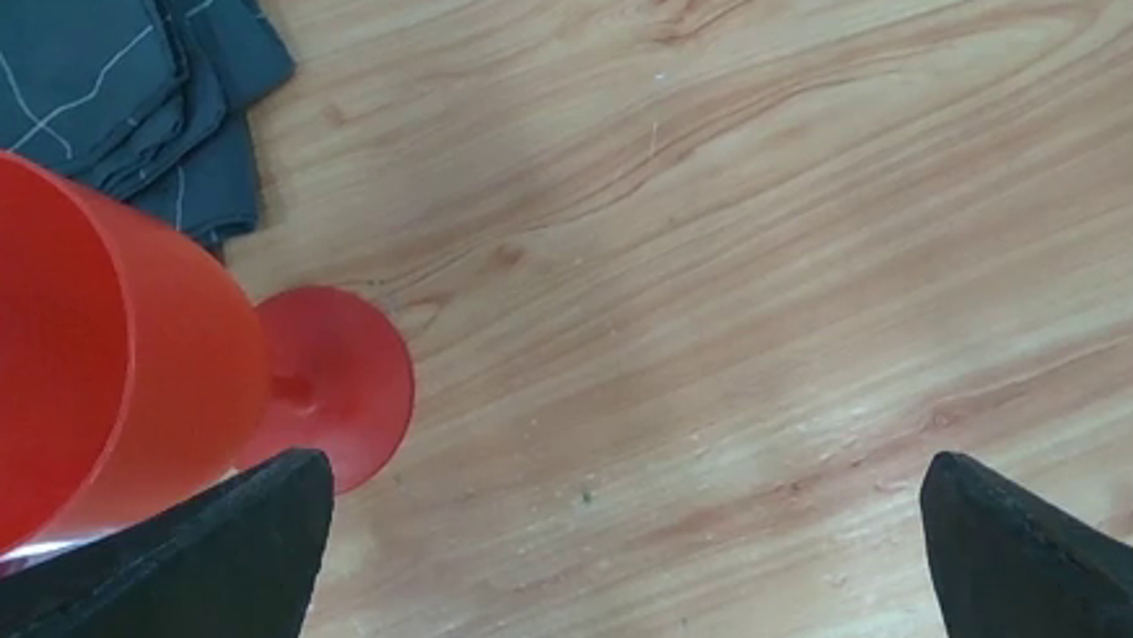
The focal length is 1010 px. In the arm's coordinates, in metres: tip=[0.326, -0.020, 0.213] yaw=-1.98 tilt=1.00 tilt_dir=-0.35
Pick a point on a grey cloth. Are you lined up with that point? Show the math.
Grey cloth: at (47, 3)
Spot straight below the gripper: (694, 481)
Gap right in the picture ≈ -0.226 m
Gap up in the picture ≈ 0.165 m
Picture right, in the arm's axes = (cos(yaw), sin(yaw)) = (cos(-1.98), sin(-1.98)) = (-0.398, -0.917)
Picture up, in the arm's axes = (-sin(yaw), cos(yaw)) = (0.917, -0.398)
Move = gap right * picture right + gap up * picture up = -0.226 * (-0.398, -0.917) + 0.165 * (0.917, -0.398) = (0.241, 0.142) m
New position = tip + move = (0.326, -0.020) + (0.241, 0.142) = (0.567, 0.122) m
Length of the move = sqrt(0.241^2 + 0.142^2) = 0.280 m
Lined up (within 0.02 m)? 0.280 >= 0.02, so no
